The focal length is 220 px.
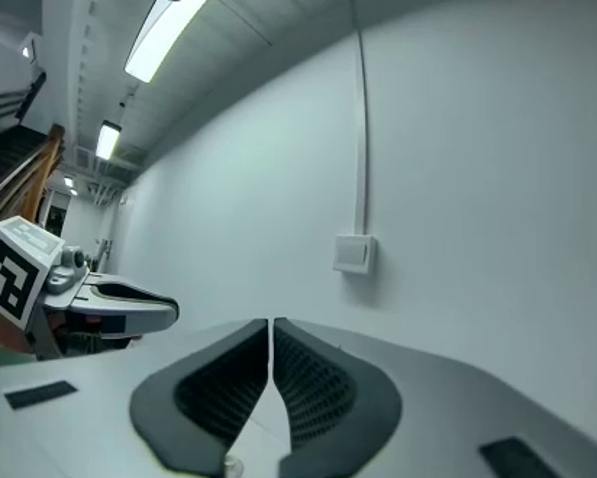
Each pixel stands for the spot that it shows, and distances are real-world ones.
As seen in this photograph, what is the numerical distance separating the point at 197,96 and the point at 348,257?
190.3 cm

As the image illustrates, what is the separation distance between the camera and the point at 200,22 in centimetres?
85.4

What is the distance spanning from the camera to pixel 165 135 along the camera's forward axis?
203.3 centimetres

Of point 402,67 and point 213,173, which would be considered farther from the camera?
point 213,173

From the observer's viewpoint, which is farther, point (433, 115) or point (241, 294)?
point (241, 294)

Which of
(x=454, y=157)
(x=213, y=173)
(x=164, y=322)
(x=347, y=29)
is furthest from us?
(x=213, y=173)

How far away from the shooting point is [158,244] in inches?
53.57

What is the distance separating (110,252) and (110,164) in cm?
148.2

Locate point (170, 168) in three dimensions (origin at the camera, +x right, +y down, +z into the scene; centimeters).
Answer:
(-107.5, -58.1, 158.2)

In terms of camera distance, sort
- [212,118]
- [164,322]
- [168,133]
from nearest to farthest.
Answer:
[164,322]
[212,118]
[168,133]

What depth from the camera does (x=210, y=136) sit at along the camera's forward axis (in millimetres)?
1204

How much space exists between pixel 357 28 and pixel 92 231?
227.07 inches

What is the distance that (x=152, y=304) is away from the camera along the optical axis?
0.167 m

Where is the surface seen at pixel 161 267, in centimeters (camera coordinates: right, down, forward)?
(-87.3, 20.2, 124.9)

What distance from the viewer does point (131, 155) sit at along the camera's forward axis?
2.552 metres

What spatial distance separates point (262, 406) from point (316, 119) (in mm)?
948

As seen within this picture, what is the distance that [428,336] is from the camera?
0.404 m

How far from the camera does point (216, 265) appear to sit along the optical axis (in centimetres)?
87.4

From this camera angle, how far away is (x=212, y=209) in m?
0.990

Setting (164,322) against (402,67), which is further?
(402,67)

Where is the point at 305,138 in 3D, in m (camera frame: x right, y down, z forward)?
(0.029, -0.345, 0.706)

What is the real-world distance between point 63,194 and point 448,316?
6465mm

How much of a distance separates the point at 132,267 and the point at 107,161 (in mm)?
2071
